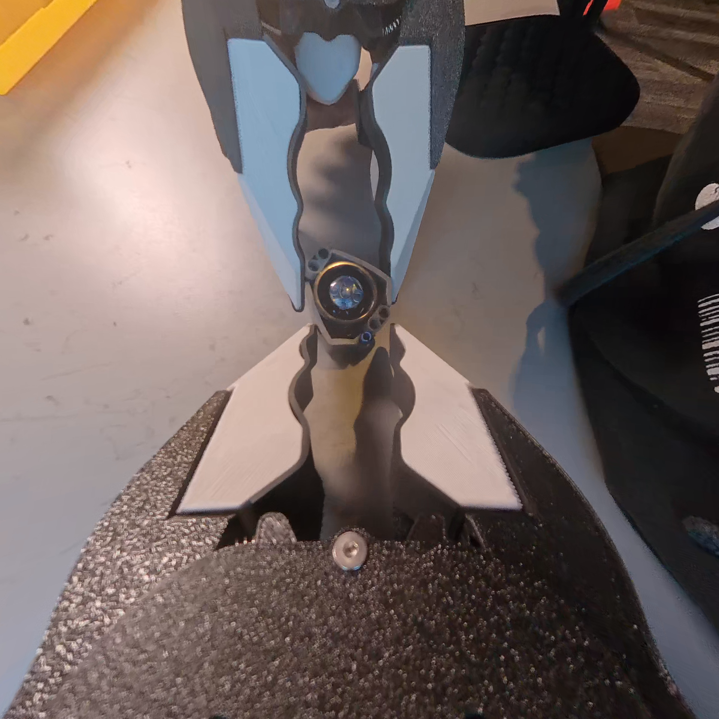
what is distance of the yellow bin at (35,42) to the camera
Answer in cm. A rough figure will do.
~21 centimeters
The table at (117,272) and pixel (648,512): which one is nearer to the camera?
pixel (648,512)
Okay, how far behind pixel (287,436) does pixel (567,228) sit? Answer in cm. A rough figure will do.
~13 centimeters
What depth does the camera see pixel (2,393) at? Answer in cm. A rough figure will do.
~15 centimeters
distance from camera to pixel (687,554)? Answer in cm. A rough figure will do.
~13 centimeters
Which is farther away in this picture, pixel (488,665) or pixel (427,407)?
pixel (427,407)
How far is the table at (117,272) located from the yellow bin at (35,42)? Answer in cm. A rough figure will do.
~20 centimeters
